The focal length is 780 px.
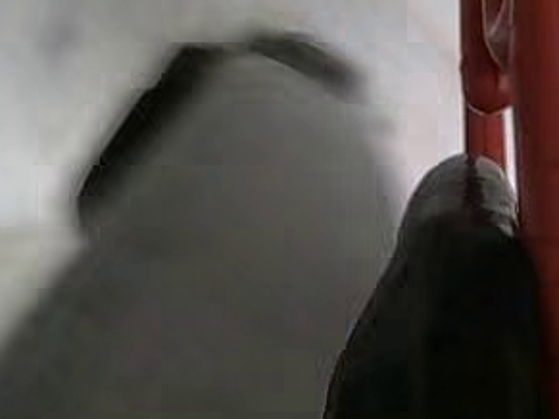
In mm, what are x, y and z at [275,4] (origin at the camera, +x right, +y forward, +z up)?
(-3, 597, 158)

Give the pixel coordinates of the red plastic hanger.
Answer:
(550, 56)

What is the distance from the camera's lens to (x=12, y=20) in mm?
603

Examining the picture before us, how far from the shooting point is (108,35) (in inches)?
23.89

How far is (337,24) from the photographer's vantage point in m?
0.601

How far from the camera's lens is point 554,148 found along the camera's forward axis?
0.195 ft

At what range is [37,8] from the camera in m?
0.600

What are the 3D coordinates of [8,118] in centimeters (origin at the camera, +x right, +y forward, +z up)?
(-20.4, 62.8, 7.1)

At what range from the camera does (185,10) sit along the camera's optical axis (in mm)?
600

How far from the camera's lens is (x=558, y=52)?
0.059m

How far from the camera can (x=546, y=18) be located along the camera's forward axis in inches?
2.35
